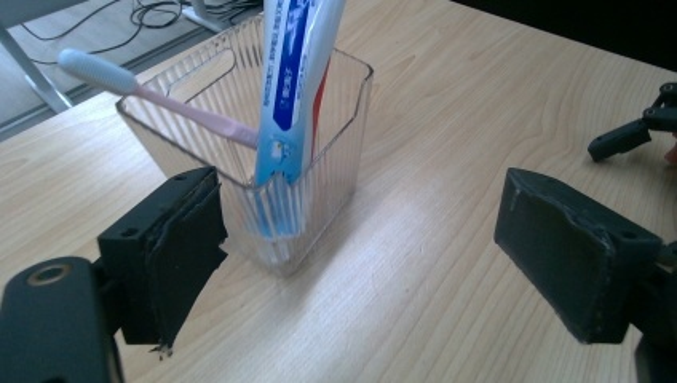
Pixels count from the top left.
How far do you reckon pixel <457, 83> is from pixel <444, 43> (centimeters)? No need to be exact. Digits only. 8
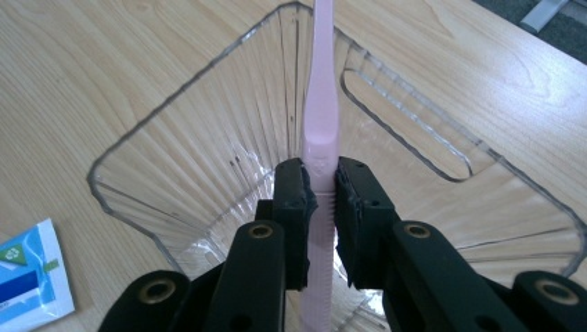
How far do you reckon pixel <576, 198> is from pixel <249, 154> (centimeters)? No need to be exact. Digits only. 22
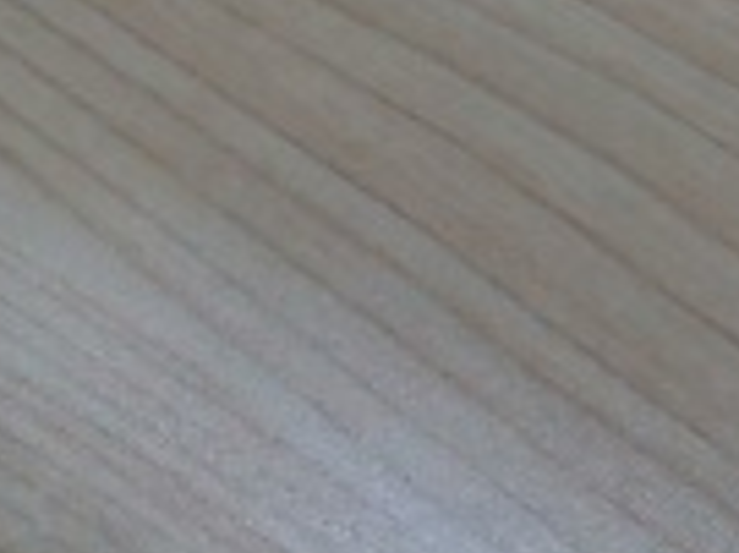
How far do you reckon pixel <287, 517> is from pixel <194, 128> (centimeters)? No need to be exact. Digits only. 4
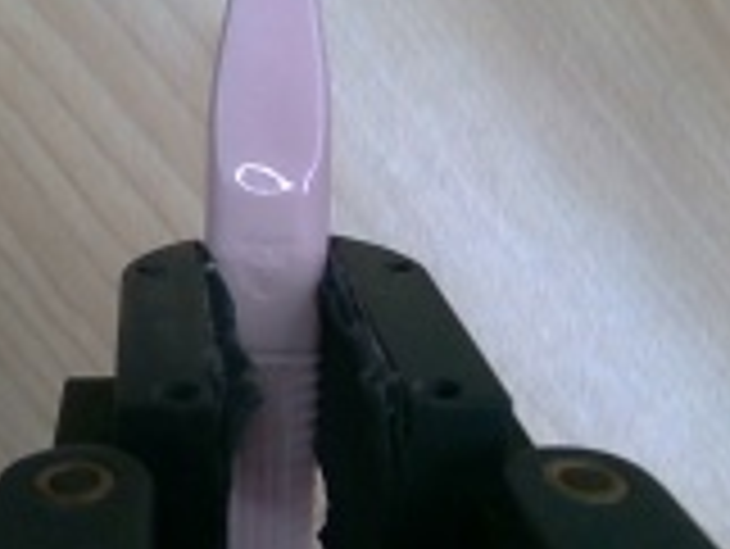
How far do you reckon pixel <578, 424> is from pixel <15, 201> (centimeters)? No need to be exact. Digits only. 13
